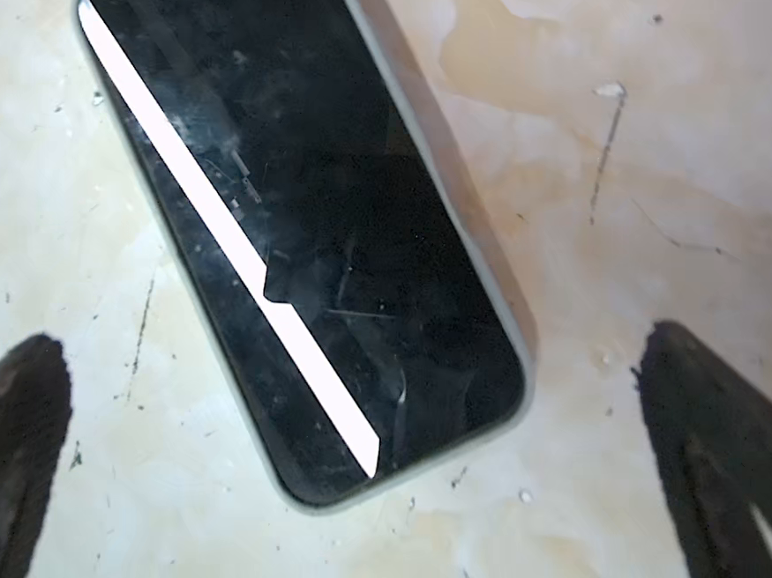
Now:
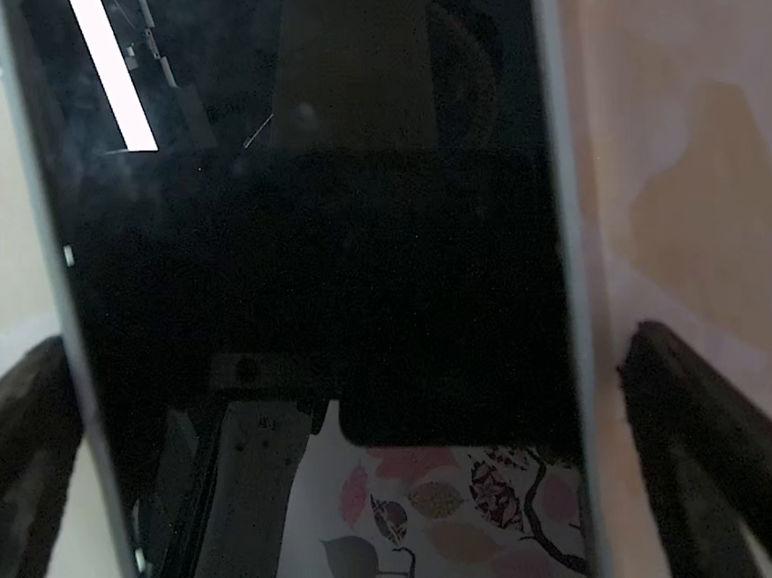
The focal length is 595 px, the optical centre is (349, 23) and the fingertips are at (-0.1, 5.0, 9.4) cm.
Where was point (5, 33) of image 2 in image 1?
[95, 66]
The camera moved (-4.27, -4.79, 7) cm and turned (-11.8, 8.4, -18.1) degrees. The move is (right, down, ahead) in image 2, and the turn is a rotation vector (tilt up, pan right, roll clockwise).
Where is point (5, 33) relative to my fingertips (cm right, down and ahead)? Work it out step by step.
Same point in image 1: (95, 66)
Lens distortion: small
With the camera's turn undone = (95, 66) rotated by (11.8, -8.4, 18.1) degrees = (-2, -161)
Disparity in y = -161 - 33 = -194 px
Pixels from centre = -161 - 23 = -184 px
Depth = (focal length × move down - pixels from centre × move ahead) / disparity = (595 × (-4.79) - (-184) × 7) / (-194) = (-2850.05 - (-1288)) / (-194) = -1562.05 / (-194) = 8.1 cm
Right of the camera = (x - centre x) × depth / focal length = (5 - 349) × 8.1 / 595 = -4.7 cm
Down from the camera = (y - centre y) × depth / focal length = (33 - 23) × 8.1 / 595 = 0.1 cm
From the fingertips = (right, down, depth) - fingertips = (-4.7, 0.1, 8.1) - (-0.1, 5.0, 9.4) = (-4.6, -4.9, -1.3) cm
Between the fingers? no
